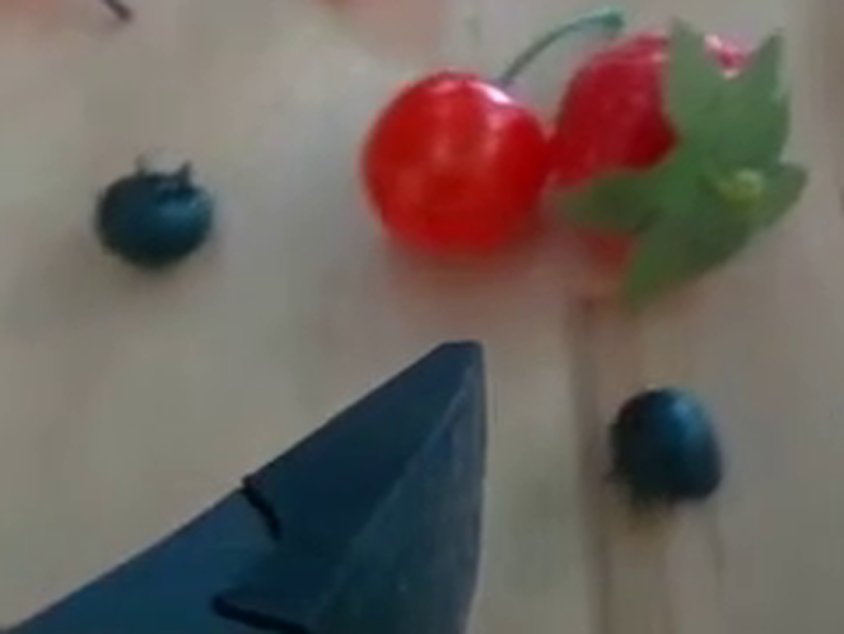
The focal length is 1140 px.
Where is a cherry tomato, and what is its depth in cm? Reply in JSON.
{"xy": [450, 159], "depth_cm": 15.2}
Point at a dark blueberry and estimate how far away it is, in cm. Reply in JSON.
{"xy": [663, 443], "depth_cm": 14.3}
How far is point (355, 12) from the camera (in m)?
0.18
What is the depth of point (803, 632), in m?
0.14
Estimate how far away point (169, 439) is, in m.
0.15
